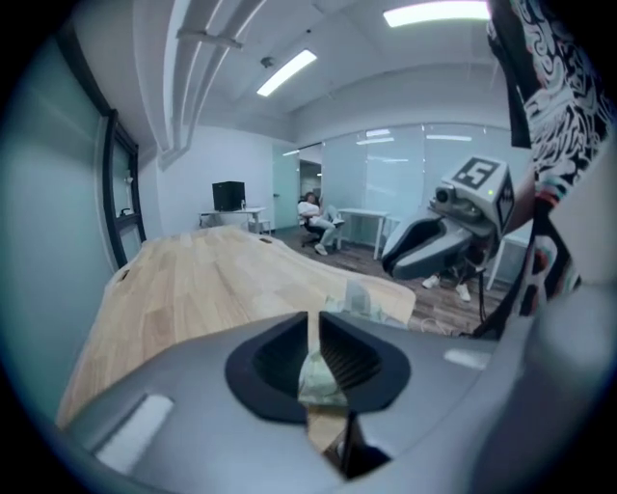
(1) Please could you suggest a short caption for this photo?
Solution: Gripper's-eye view of a bright office
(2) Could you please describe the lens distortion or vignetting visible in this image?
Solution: Strong fisheye curvature with dark corners
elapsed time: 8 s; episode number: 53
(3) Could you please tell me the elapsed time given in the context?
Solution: The elapsed time is 8 seconds.
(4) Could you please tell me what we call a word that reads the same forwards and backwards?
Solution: A palindrome
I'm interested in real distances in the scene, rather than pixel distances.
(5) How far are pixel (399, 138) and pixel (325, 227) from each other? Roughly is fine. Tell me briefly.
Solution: I'd say 8 feet.
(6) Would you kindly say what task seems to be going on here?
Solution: Someone seems to be using hand-held grippers to handle a pale, crumpled item near a wooden table.
